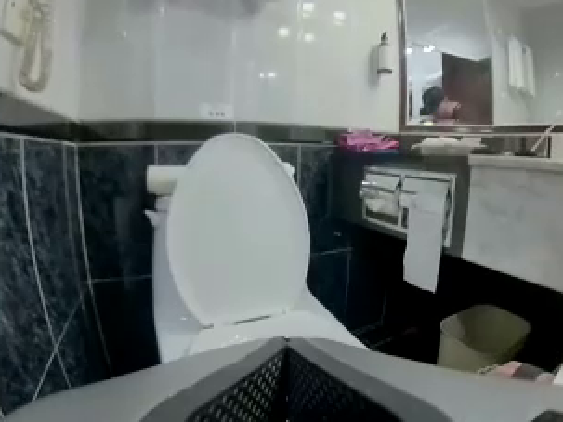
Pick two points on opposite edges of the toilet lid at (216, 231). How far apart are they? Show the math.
Physical size ≈ 34.1 cm
Edge pixels: (168, 241), (305, 213)
Size in the image = √((305 - 168)² + (241 - 213)²) = 140 px
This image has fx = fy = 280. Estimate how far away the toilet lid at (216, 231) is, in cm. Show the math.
Depth = focal length · physical size / size in the image = 280 · 34.1 / 140 = 68.2 cm
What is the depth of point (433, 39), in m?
1.056
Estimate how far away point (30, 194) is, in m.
0.403
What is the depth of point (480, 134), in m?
0.995
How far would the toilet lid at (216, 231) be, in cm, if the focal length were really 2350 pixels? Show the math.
Depth = focal length · physical size / size in the image = 2350 · 34.1 / 140 = 572.4 cm
